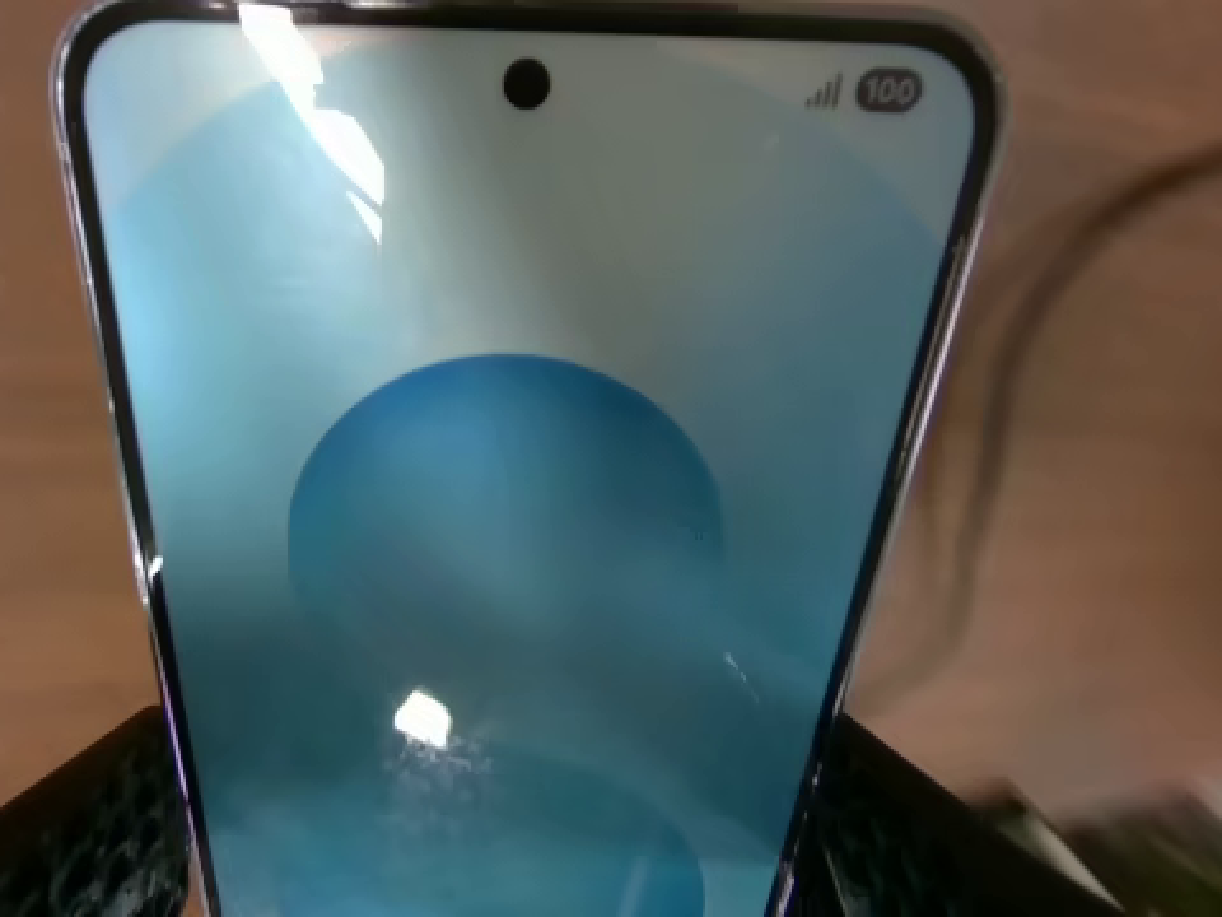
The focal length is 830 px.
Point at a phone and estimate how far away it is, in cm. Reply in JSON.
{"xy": [525, 255], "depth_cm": 6.6}
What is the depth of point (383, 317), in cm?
6.8
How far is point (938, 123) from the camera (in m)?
0.062
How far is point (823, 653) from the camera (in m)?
0.081
